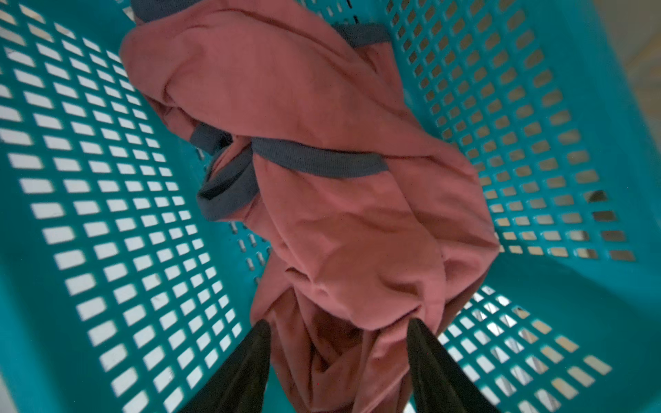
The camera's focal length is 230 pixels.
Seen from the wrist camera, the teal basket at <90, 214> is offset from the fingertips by 11.8 centimeters left.
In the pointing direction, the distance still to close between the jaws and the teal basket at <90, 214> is 3.6 centimeters.
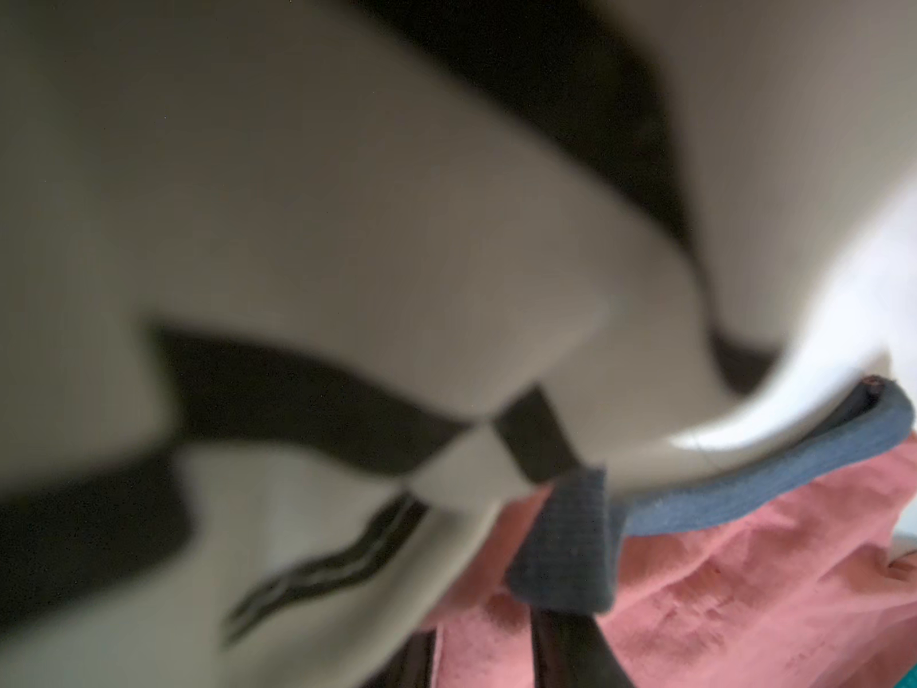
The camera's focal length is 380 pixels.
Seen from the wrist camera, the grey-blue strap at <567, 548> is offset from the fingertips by 1.6 centimeters right.
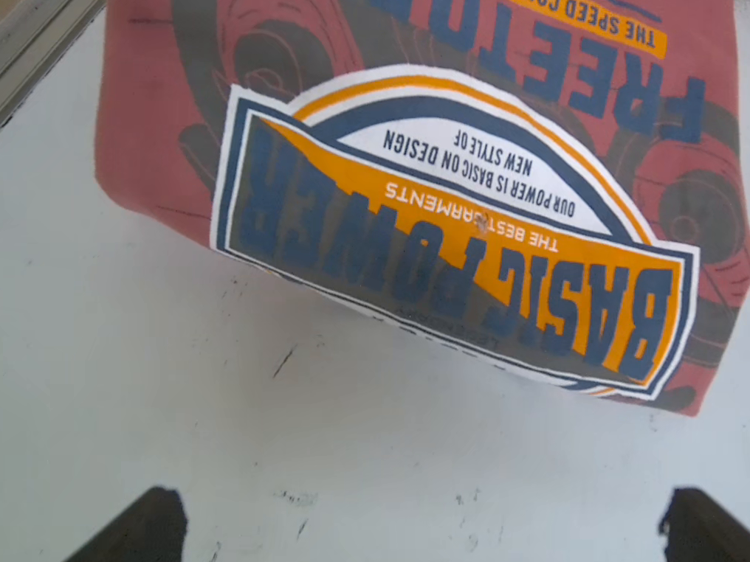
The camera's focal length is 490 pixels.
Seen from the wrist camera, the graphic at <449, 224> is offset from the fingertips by 1.0 centimeters right.
